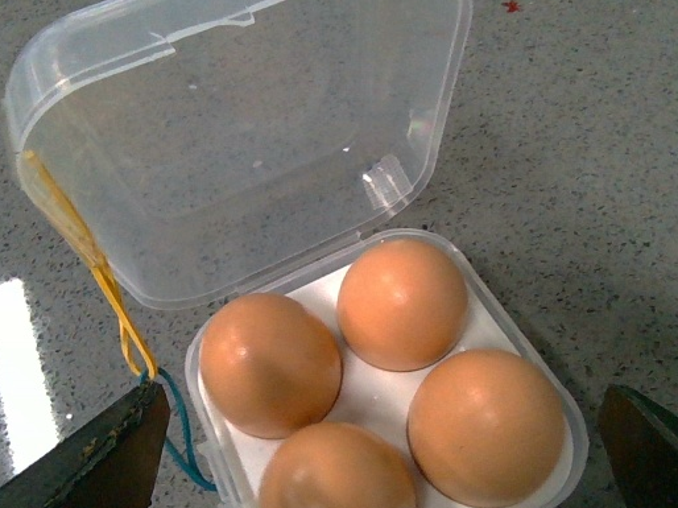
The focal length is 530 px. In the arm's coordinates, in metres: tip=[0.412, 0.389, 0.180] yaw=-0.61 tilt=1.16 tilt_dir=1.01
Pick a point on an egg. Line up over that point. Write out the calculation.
Egg: pixel (486, 426)
Going straight down, the gripper lands at: (376, 456)
Error right in the image ≈ 0.027 m
Error up in the image ≈ 0.007 m
Image right, in the arm's axes = (cos(yaw), sin(yaw)) = (cos(-0.61), sin(-0.61)) = (0.820, -0.573)
Image up, in the arm's axes = (-sin(yaw), cos(yaw)) = (0.573, 0.820)
Move = error right · image right + error up · image up = 0.027 · (0.820, -0.573) + 0.007 · (0.573, 0.820) = (0.026, -0.010) m
Goal = tip + move = (0.412, 0.389) + (0.026, -0.010) = (0.438, 0.379) m
Distance to move = √(0.026² + (-0.010)²) = 0.028 m
Already lined up (within 0.02 m)? 0.028 ≥ 0.02, so no
